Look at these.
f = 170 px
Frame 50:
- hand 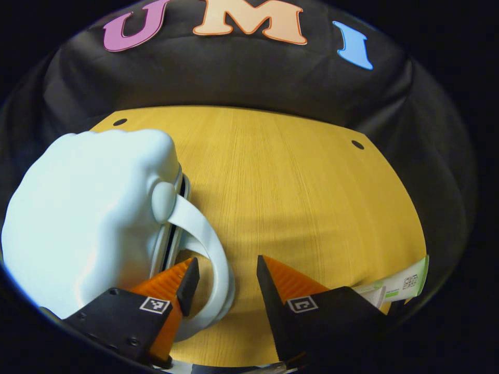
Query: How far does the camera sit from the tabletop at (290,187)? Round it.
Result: 0.31 m
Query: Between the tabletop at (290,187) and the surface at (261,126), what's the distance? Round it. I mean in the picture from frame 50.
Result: 0.25 m
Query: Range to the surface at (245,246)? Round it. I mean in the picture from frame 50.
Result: 0.22 m
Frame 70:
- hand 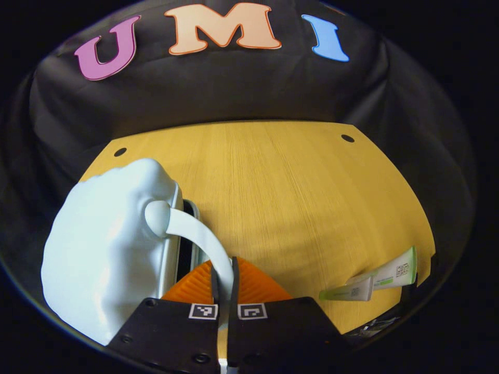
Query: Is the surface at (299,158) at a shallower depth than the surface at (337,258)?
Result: no
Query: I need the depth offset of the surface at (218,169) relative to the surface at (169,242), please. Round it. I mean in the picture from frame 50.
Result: 0.17 m
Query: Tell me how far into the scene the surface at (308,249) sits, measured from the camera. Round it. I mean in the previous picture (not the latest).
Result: 0.23 m
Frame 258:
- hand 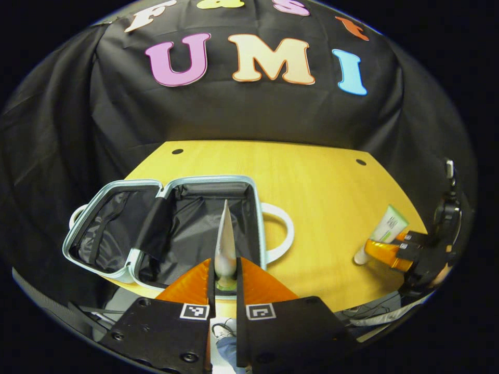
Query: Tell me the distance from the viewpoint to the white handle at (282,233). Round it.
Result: 0.36 m
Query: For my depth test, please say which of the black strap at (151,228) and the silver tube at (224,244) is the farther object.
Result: the black strap
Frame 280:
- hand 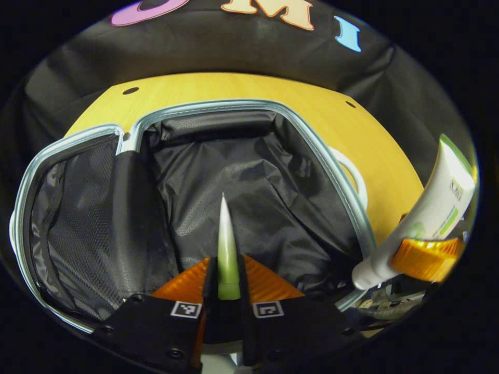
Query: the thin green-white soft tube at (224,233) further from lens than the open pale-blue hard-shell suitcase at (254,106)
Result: no
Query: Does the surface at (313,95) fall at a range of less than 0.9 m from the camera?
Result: yes
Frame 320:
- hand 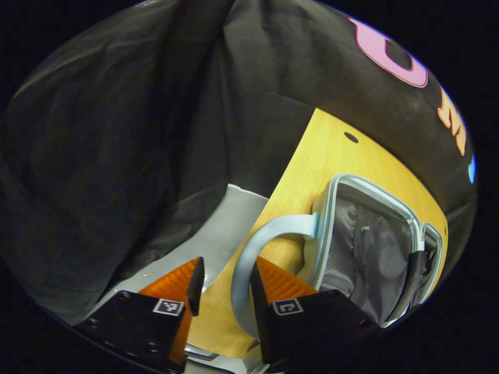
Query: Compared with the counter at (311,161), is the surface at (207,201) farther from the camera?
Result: yes
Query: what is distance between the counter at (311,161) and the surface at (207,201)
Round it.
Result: 0.59 m
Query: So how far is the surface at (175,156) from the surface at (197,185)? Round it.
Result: 0.23 m
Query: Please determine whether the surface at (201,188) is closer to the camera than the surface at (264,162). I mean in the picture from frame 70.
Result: yes
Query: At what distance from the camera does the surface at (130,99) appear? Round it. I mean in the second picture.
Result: 0.39 m
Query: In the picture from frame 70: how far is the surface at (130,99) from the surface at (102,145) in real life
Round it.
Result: 0.32 m
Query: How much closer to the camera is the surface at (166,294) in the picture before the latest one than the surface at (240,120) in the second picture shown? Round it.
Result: 0.51 m
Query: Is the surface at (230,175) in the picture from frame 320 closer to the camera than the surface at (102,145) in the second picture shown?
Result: no
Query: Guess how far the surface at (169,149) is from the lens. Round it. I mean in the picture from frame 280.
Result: 0.22 m
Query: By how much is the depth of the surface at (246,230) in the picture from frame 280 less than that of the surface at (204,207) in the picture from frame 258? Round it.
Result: 0.21 m
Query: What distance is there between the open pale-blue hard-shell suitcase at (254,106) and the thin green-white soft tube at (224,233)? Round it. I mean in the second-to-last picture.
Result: 0.20 m
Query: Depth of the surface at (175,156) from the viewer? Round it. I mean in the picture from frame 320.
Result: 0.47 m
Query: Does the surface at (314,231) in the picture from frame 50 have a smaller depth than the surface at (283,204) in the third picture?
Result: yes
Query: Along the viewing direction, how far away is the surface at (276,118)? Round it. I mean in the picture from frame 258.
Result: 0.67 m
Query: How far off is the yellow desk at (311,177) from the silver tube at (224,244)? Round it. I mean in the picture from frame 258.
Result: 0.49 m
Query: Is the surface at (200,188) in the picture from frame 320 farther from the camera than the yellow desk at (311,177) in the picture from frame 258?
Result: yes
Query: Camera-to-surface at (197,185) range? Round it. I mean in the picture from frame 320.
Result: 0.67 m
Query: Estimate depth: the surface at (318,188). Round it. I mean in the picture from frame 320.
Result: 0.26 m
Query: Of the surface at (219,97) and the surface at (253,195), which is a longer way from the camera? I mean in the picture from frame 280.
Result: the surface at (219,97)
